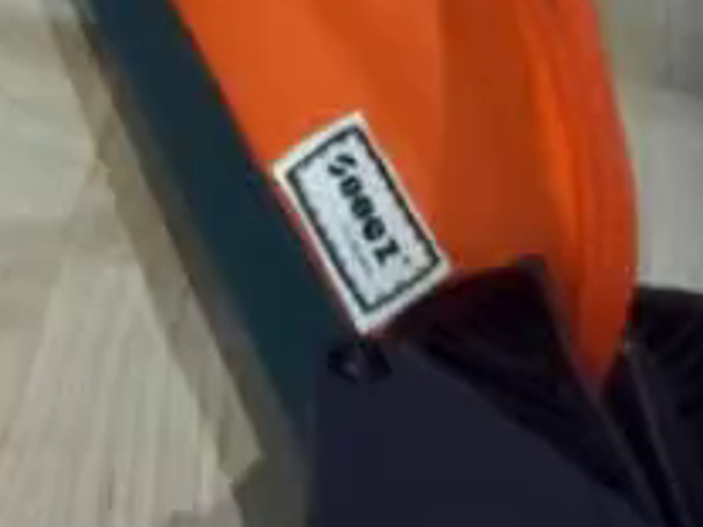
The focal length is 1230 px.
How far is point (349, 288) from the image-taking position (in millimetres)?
209

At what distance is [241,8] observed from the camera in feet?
0.710

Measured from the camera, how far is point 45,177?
0.892 feet

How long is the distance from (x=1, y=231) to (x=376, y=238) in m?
0.099

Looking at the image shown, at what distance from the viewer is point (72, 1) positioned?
0.962 feet

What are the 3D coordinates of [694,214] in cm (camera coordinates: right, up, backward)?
(8.6, 1.3, -31.6)

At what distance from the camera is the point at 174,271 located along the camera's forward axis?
0.270 m

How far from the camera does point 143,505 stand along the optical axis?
0.248 metres

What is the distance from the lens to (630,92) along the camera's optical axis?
0.327 metres

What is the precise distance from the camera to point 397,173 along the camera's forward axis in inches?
8.06

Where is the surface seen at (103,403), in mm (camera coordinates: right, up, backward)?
(-51, -29, -254)

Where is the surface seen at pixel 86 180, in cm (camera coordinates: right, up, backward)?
(-6.0, 1.9, -27.4)

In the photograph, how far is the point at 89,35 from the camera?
29.0 cm
